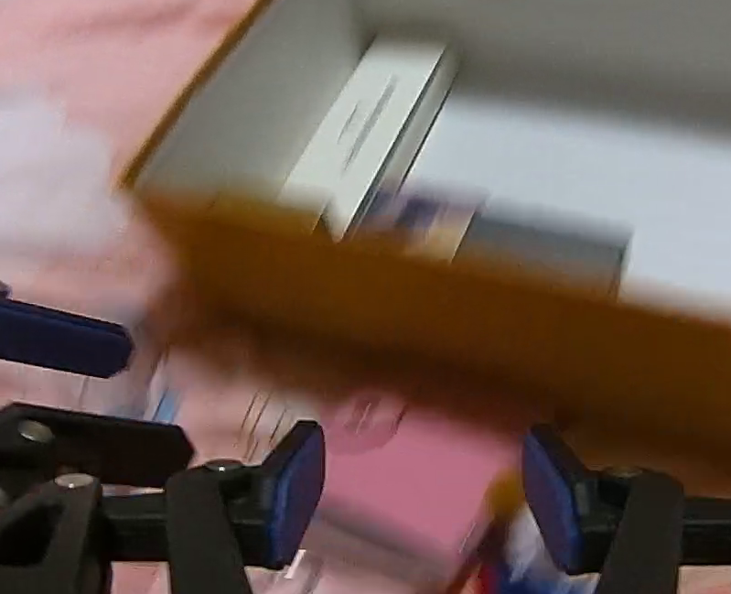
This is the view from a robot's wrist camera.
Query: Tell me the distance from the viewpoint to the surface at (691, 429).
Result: 22.9 cm
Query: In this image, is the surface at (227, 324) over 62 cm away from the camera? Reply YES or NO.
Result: NO
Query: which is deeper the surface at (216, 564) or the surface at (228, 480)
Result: the surface at (228, 480)
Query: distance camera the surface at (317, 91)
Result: 39.2 cm
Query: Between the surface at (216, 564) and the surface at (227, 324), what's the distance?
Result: 27.0 cm
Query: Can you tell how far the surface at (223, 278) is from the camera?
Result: 29.2 cm
